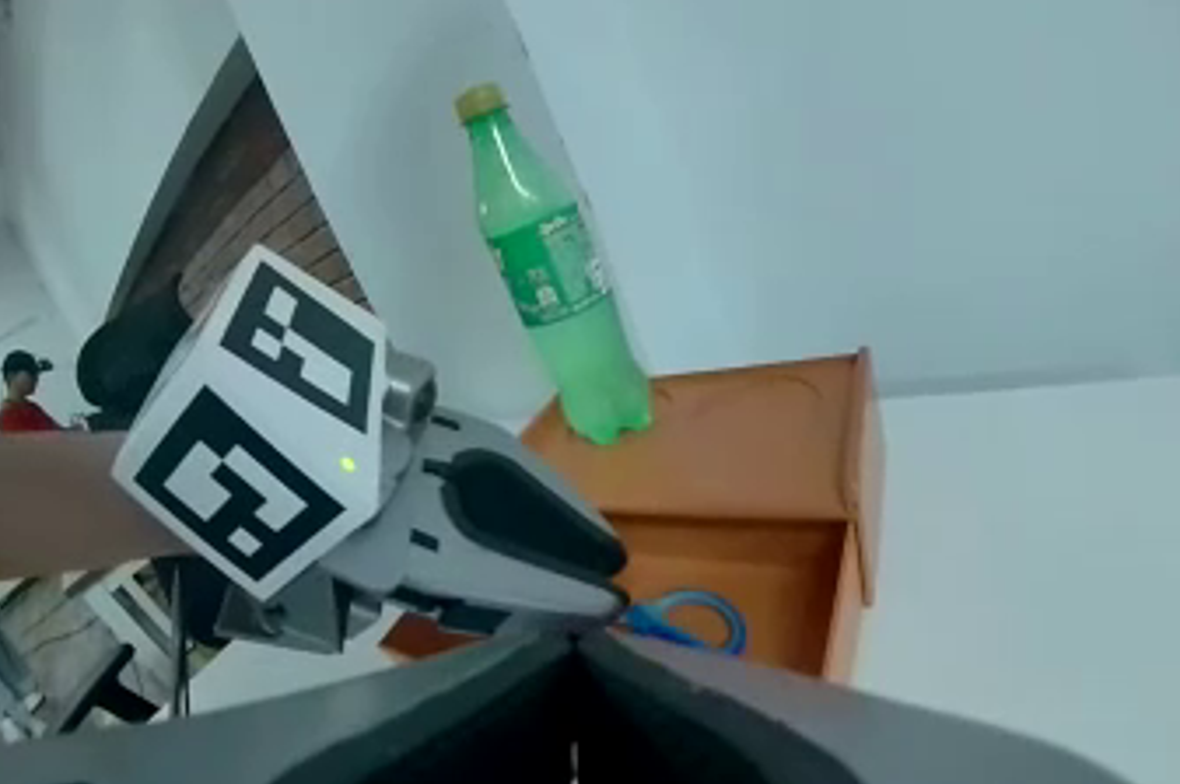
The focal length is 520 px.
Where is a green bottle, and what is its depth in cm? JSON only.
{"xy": [533, 229], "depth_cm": 29.7}
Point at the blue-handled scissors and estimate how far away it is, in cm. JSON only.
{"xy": [653, 614], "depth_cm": 27.8}
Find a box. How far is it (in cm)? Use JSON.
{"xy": [744, 498], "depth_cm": 25.9}
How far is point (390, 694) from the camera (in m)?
0.077
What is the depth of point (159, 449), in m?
0.126
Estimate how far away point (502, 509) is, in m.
0.238
